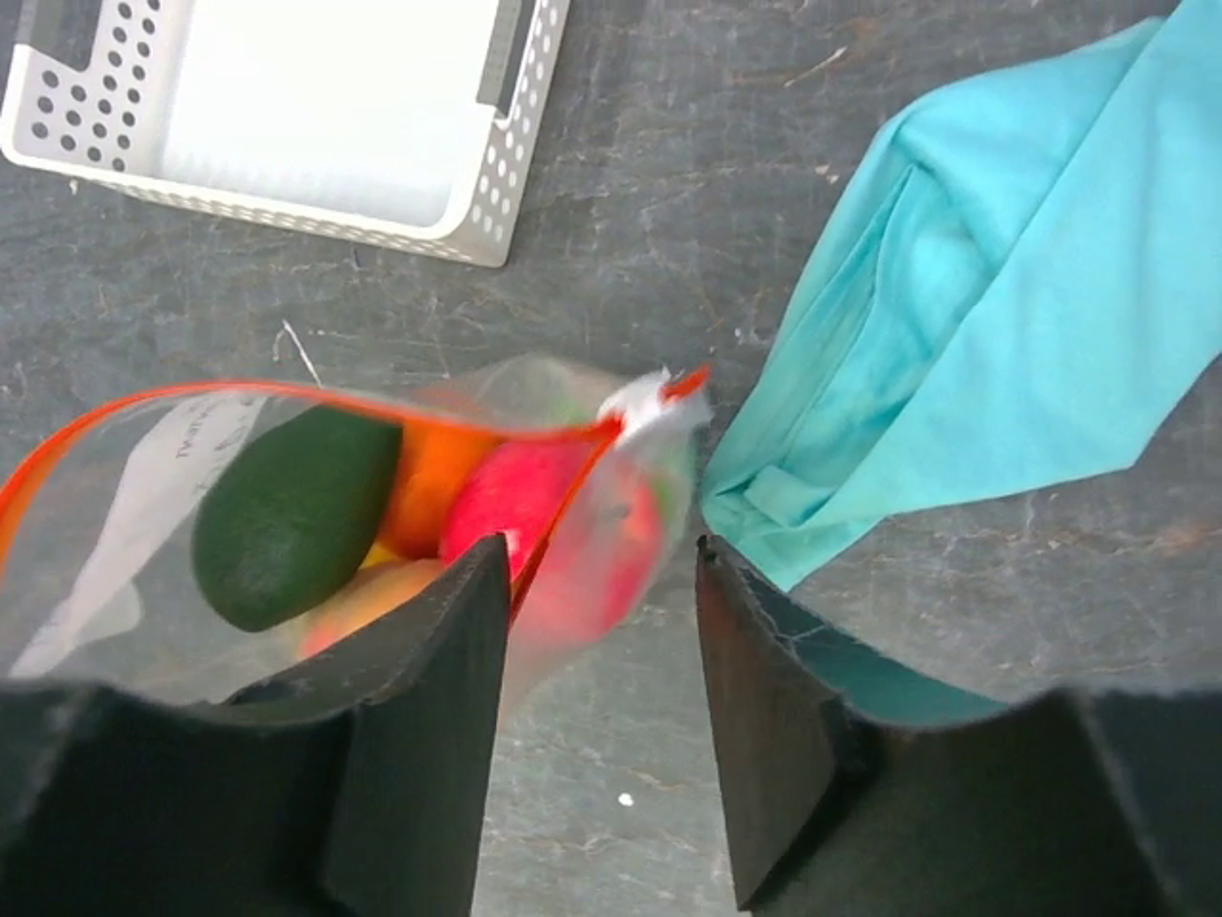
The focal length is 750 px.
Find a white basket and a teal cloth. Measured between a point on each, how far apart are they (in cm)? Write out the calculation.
White basket: pixel (375, 123), depth ~ 43.8 cm
Teal cloth: pixel (1003, 316), depth ~ 31.9 cm
Gap across the image ~ 33.8 cm
Depth gap = 43.8 - 31.9 = 11.9 cm
Straight-line distance = sqrt(gap across the image**2 + depth gap**2) = sqrt(33.8**2 + 11.9**2) = 35.8 cm
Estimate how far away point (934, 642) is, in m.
0.354
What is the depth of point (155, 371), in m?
0.480
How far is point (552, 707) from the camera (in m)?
0.403
